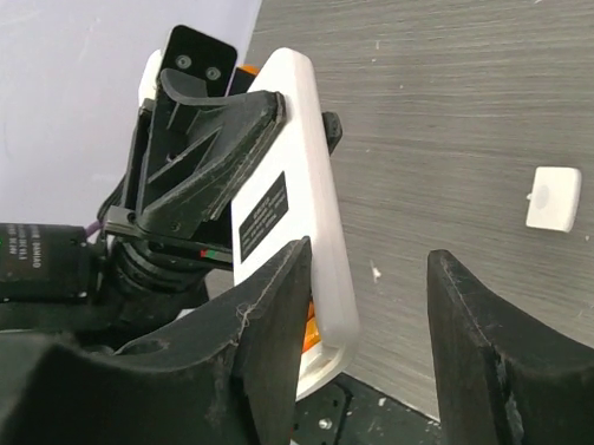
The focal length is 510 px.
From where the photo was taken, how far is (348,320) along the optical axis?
141mm

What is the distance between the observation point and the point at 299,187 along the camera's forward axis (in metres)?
0.165

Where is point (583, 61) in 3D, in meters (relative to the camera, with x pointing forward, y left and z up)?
(0.368, -0.226, 0.127)

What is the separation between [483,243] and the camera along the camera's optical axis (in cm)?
40.8

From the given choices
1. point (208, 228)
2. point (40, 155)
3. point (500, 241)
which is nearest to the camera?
point (208, 228)

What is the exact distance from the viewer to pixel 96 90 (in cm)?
67.4

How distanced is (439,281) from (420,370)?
0.344 metres

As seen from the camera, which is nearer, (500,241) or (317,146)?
(317,146)

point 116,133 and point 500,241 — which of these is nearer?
point 500,241

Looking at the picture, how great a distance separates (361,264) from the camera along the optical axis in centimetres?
50.1

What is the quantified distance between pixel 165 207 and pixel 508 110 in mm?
317

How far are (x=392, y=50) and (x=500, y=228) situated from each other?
0.234 meters

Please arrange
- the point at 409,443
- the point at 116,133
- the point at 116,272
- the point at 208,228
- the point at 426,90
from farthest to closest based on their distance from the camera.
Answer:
1. the point at 116,133
2. the point at 426,90
3. the point at 409,443
4. the point at 116,272
5. the point at 208,228

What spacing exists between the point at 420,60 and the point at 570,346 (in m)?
0.462

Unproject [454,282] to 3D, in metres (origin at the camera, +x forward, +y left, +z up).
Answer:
(0.108, -0.034, -0.013)

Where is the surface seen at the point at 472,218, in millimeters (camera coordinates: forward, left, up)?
(418, -150, 3)

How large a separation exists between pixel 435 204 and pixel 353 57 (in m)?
0.214

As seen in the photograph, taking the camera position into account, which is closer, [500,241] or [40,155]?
[500,241]

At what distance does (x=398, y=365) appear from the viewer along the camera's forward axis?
448mm

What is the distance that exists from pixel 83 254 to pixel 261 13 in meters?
0.523

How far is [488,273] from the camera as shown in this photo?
0.400 m

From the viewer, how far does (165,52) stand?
305mm

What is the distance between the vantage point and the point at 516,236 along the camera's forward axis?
0.387 m
